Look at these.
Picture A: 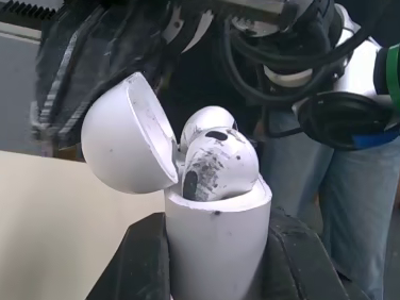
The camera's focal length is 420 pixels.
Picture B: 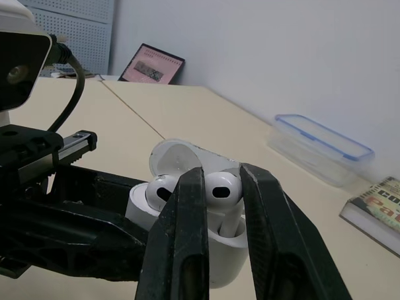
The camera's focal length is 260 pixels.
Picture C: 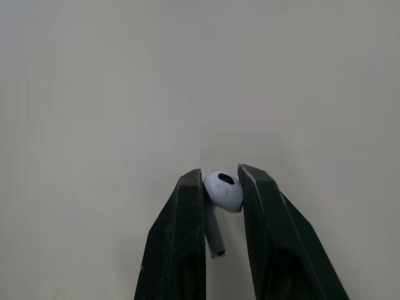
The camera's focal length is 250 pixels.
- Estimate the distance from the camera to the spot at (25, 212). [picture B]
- Its depth is about 10.2 centimeters.
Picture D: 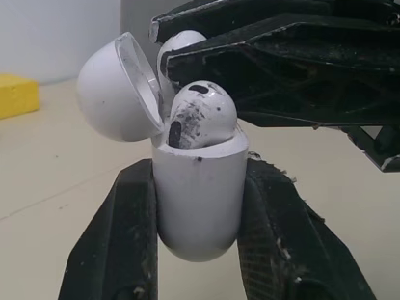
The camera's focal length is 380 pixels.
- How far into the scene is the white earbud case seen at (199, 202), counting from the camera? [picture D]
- Approximately 7.5 centimeters.
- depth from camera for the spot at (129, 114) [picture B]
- It's roughly 55.9 centimeters from the lens.
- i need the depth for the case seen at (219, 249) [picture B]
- I'd say 9.8 centimeters.
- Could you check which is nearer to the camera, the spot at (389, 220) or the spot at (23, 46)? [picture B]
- The spot at (23, 46) sits closer.
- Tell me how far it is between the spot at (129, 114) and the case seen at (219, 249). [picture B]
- It's about 50.1 centimeters.
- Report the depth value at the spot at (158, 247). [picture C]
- Around 6.2 centimeters.
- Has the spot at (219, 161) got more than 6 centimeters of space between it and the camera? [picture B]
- yep
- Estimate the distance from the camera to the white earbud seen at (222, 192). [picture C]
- Somewhere near 8.6 centimeters.
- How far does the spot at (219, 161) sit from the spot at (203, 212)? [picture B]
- Estimated: 3.5 centimeters.
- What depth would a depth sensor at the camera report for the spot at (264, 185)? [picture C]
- The spot at (264, 185) sits about 7.5 centimeters away.
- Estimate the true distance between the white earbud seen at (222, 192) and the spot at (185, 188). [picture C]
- Estimated: 1.6 centimeters.
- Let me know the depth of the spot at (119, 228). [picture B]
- 9.4 centimeters or so.
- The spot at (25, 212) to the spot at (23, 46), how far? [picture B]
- The distance is about 6.7 centimeters.
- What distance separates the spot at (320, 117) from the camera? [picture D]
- Its depth is about 9.6 centimeters.
